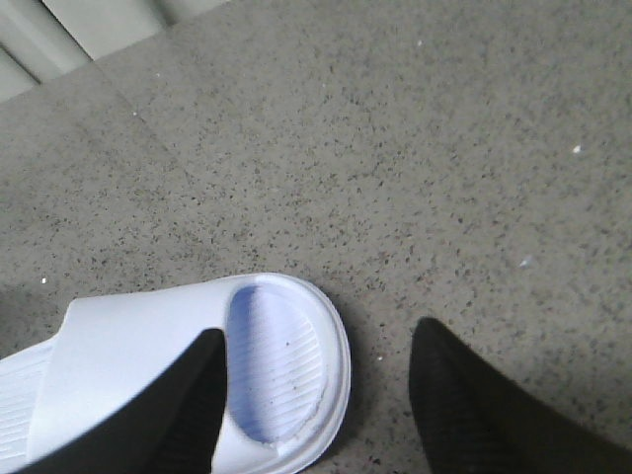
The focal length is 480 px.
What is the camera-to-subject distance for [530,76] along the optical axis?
281mm

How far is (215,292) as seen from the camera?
0.741 feet

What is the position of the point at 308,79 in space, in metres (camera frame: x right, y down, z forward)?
(-0.009, -0.111, 0.364)

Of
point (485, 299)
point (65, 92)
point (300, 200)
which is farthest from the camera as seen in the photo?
point (65, 92)

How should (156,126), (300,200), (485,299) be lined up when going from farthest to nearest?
(156,126), (300,200), (485,299)

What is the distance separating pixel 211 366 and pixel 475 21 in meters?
0.313

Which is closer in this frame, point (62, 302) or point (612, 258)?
point (612, 258)

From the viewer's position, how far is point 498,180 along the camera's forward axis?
9.73 inches

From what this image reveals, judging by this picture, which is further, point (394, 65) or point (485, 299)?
point (394, 65)

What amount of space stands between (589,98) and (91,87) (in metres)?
0.453

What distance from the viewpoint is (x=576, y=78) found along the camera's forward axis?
26.7 cm

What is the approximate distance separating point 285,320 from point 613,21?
0.832ft

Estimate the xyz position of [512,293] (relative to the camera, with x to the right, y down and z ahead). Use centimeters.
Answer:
(8.3, 2.9, 21.1)

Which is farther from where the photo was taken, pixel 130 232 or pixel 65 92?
pixel 65 92

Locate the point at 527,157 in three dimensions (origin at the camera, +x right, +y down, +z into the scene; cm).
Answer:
(10.6, -3.5, 24.9)

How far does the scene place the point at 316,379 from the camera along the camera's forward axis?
0.651 feet

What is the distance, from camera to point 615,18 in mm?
283

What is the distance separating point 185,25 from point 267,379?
41.6 cm

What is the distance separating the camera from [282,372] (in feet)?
0.701

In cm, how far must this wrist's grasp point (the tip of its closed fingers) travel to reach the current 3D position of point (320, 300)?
9.7

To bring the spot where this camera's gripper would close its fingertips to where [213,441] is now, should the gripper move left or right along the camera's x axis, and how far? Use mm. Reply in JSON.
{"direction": "left", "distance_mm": 22}

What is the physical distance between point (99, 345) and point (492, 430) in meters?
0.186

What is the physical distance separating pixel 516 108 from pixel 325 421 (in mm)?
196

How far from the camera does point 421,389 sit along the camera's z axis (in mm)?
106

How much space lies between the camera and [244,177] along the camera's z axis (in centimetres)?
32.5

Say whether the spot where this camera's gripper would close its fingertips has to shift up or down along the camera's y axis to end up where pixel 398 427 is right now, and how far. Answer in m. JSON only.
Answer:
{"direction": "down", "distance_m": 0.049}

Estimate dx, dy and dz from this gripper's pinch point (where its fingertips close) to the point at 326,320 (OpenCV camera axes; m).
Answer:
(0.002, 0.008, 0.088)
